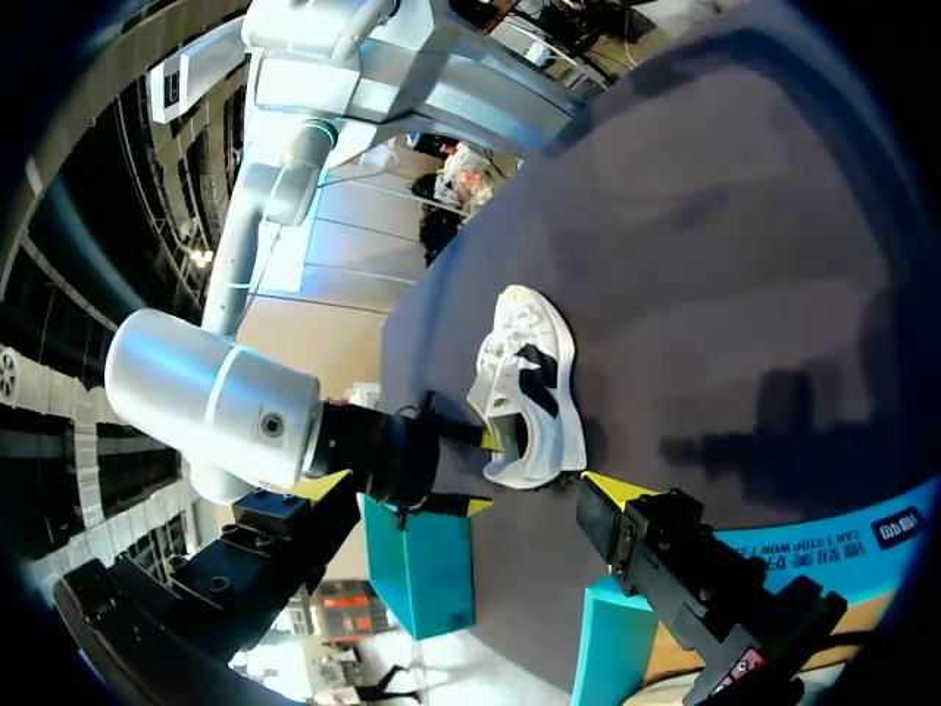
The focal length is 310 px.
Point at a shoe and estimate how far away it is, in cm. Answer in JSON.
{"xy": [521, 390], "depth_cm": 35.8}
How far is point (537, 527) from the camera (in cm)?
41.2
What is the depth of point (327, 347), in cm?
222.9
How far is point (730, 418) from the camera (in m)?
0.211
